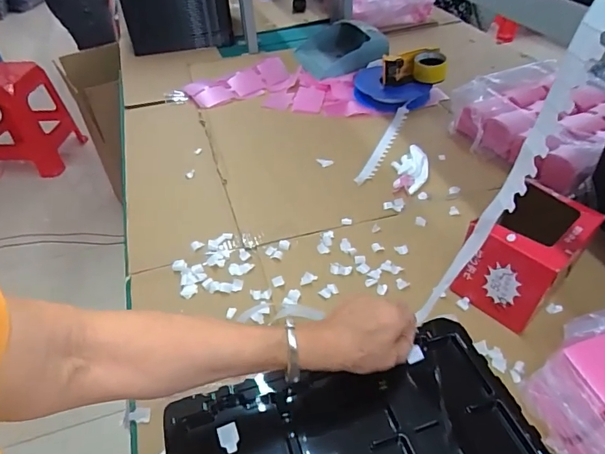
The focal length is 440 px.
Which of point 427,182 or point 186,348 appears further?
point 427,182

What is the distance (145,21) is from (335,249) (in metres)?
1.200

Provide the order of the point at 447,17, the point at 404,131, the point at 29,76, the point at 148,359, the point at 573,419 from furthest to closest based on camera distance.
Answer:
1. the point at 29,76
2. the point at 447,17
3. the point at 404,131
4. the point at 573,419
5. the point at 148,359

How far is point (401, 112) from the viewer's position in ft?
3.747

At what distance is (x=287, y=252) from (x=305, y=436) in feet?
1.103

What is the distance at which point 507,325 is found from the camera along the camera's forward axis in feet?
2.164

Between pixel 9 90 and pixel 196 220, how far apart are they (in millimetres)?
1509

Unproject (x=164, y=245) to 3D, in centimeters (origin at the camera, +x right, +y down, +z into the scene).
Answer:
(-39.7, 5.4, 127.6)

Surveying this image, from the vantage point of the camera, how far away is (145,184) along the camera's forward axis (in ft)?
4.080

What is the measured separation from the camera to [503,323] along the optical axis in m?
0.661

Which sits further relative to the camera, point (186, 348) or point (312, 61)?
point (312, 61)

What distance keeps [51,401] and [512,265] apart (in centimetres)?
54.7

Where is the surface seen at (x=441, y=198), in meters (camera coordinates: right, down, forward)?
(0.276, -0.057, 0.880)

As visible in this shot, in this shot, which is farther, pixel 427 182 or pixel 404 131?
pixel 404 131

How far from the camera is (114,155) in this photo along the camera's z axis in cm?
152.5

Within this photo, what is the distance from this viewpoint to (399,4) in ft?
5.036

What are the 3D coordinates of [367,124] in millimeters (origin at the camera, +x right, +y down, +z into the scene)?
(162, -258, 1114)

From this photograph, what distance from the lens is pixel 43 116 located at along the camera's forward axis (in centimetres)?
247.4

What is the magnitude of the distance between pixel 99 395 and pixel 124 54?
1.531 metres

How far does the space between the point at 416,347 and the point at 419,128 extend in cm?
71.4

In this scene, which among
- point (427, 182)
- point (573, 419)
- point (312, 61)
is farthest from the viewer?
point (312, 61)

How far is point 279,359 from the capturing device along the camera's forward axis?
397 mm

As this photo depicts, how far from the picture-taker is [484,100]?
1.002 m
